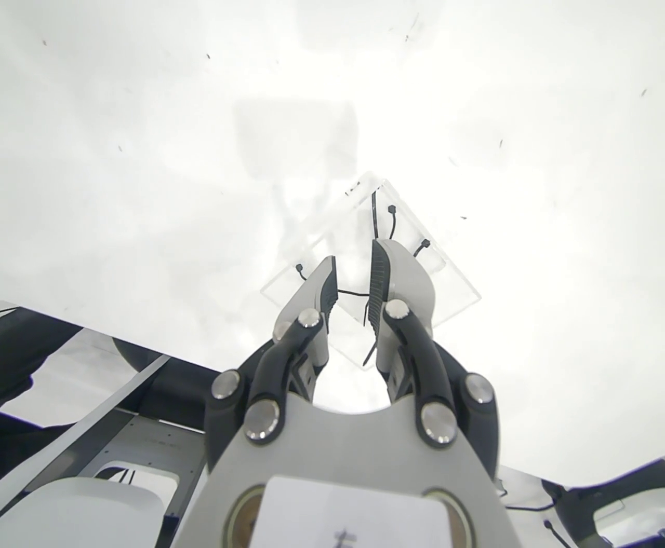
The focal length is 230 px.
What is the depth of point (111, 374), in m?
1.176
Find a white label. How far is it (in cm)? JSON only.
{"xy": [301, 512], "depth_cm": 4.1}
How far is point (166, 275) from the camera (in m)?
0.173
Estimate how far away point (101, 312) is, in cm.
18.6
